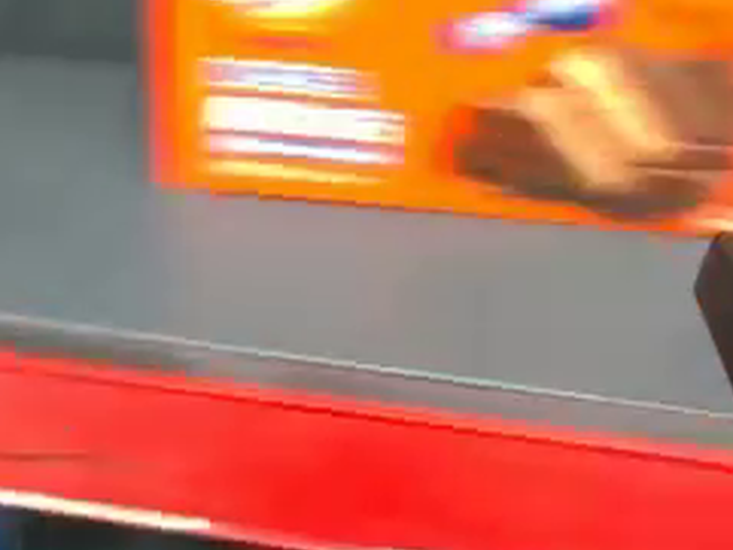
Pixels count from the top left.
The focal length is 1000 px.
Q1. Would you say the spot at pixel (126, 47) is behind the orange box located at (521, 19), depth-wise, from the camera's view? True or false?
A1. True

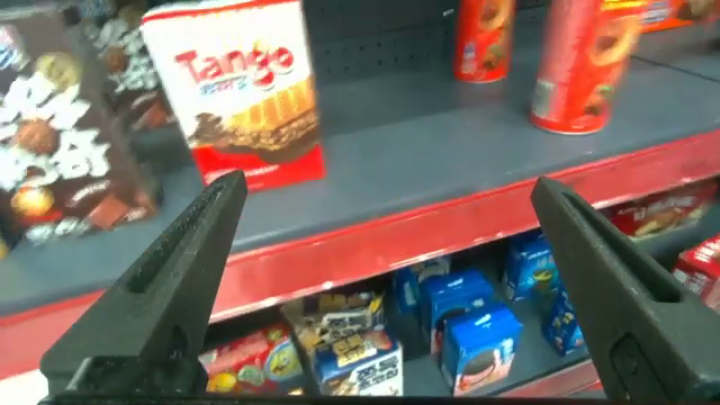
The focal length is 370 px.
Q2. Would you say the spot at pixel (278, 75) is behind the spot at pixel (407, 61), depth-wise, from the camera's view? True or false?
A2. False

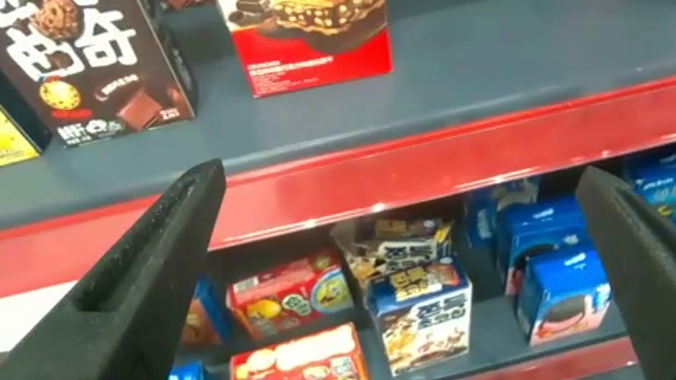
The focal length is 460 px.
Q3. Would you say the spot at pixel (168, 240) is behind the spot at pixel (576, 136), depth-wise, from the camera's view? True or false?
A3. False

